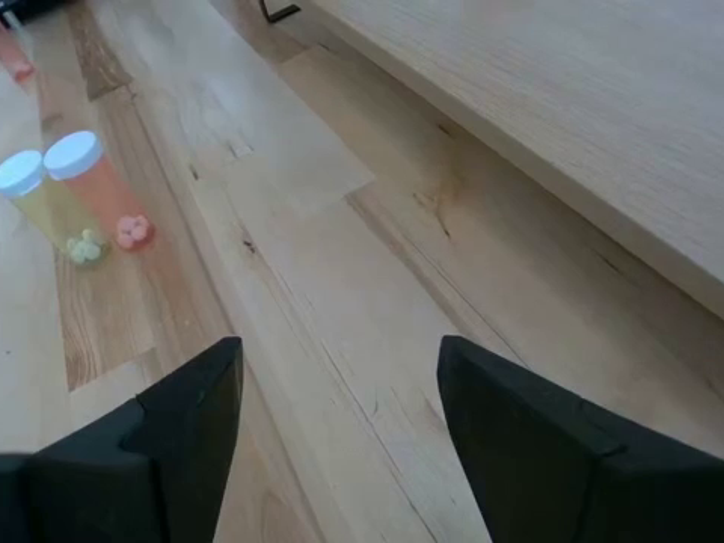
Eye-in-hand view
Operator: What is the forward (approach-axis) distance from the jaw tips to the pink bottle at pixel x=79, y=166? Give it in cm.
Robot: 12.7 cm forward.
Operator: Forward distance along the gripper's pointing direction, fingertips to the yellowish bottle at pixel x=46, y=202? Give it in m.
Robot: The yellowish bottle at pixel x=46, y=202: 0.139 m.
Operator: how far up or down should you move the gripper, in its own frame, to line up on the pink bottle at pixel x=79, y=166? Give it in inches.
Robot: Go 0.9 in up.
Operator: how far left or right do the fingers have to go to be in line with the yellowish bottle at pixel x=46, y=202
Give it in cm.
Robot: Maybe 13.5 cm to the left.
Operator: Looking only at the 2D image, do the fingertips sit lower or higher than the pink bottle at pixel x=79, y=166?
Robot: In the 2D image, the fingertips appear lower than the pink bottle at pixel x=79, y=166.
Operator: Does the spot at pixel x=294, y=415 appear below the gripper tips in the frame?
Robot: Yes.
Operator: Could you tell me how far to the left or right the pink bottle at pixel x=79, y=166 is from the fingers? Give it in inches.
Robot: Something like 4.3 in to the left.
